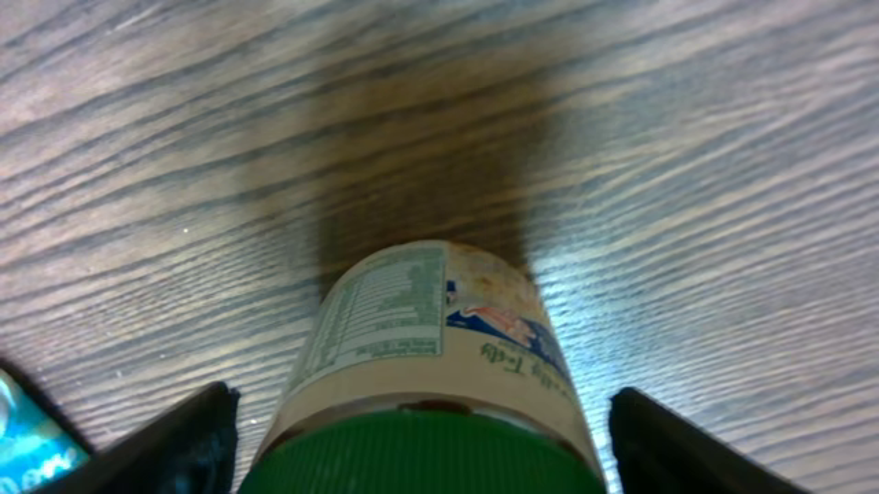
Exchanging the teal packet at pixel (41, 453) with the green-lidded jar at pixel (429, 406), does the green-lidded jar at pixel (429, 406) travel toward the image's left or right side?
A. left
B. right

A. left

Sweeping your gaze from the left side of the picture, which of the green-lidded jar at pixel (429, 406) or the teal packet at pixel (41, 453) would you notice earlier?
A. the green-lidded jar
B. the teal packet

B. the teal packet

